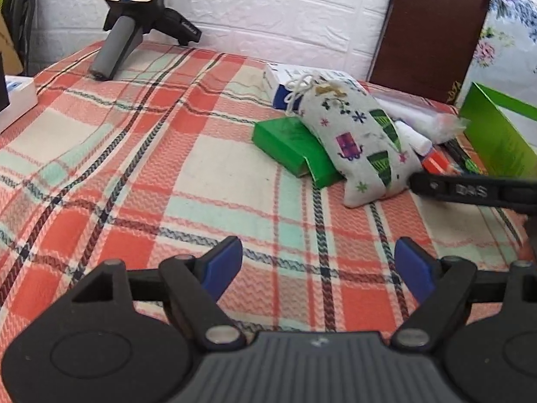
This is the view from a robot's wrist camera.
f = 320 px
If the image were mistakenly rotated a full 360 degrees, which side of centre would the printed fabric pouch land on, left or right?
right
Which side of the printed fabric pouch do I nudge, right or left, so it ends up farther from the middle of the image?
left
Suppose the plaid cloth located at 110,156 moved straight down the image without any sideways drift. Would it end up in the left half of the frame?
yes
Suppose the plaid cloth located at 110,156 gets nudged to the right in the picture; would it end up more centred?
yes
